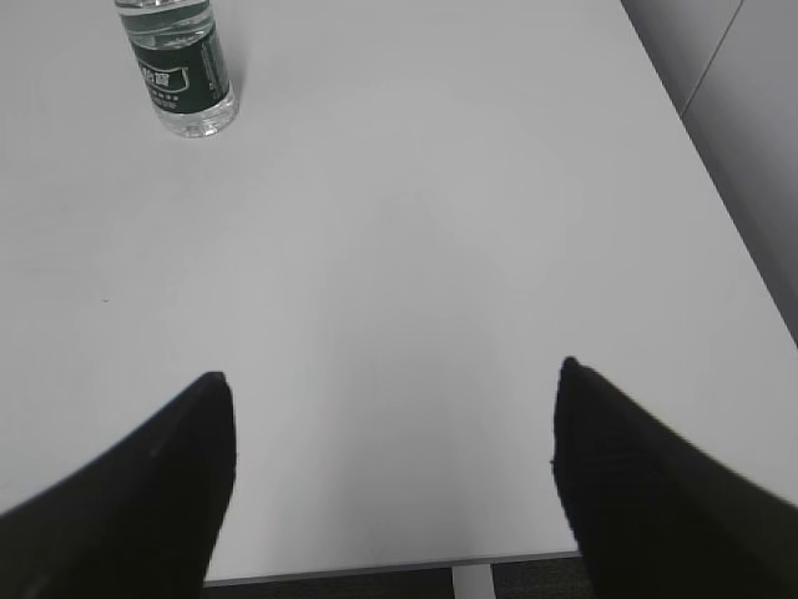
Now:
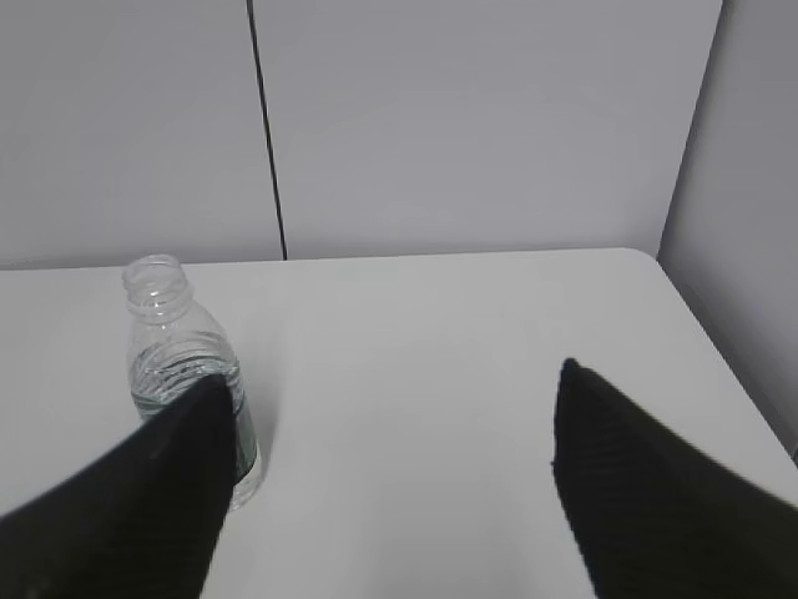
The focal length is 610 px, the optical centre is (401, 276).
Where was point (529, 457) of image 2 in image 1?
[458, 110]
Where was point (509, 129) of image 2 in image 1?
out of view
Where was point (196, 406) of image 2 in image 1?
on the gripper
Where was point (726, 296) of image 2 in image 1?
out of view
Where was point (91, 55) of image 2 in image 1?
out of view
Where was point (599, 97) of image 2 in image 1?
out of view
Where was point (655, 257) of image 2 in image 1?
out of view
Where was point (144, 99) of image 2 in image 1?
out of view
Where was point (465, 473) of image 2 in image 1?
[404, 120]
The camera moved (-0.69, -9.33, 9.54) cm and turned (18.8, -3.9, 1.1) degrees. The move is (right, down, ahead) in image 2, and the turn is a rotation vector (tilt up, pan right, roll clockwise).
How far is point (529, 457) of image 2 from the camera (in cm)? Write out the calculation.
Same point in image 1: (458, 110)
Lens distortion: small
With the camera's turn undone = (458, 110) rotated by (-18.8, 3.9, -1.1) degrees = (497, 312)
Shift in y = 312 - 457 = -145 px
Pixels from centre = 312 - 276 = 36 px
Depth = (focal length · move down - pixels from centre · move ahead) / shift = (610 · (-9.33) - 36 · 9.54) / (-145) = (-5691.3 - 343.44) / (-145) = -6034.74 / (-145) = 41.6 cm
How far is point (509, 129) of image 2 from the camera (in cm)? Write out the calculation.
Same point in image 1: out of view, so can't triangulate
Estimated depth ≈ 57.6 cm
